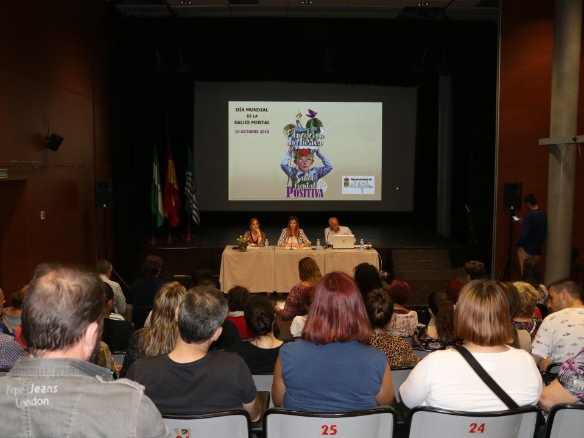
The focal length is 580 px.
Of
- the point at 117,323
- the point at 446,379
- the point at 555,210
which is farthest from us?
the point at 555,210

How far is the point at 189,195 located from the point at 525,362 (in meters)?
8.76

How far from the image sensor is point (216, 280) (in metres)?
5.05

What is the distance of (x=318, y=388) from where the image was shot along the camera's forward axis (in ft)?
7.33

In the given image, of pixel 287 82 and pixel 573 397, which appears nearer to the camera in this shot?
pixel 573 397

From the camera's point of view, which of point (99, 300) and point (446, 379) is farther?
point (446, 379)

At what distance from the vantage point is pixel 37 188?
273 inches

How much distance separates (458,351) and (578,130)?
7214mm

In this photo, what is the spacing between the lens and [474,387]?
211 cm

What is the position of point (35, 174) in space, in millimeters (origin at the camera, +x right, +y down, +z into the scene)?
(-3033, -526, 6844)

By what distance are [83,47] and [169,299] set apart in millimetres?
6532

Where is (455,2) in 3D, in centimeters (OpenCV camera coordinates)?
(257, -341, 903)

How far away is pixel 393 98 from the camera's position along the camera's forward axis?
11.1 m

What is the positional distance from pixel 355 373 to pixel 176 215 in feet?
28.1

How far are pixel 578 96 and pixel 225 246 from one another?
5.58 meters

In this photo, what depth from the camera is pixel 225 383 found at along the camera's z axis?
84.9 inches

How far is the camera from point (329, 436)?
6.82 ft

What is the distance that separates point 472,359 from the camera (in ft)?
6.89

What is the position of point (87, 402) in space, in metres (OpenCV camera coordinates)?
(-0.41, 0.37, 1.15)

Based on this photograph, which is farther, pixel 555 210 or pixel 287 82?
pixel 287 82

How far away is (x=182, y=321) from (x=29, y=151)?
5.27 metres

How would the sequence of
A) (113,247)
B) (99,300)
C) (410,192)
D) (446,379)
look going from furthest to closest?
(410,192)
(113,247)
(446,379)
(99,300)

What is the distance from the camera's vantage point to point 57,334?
1233mm
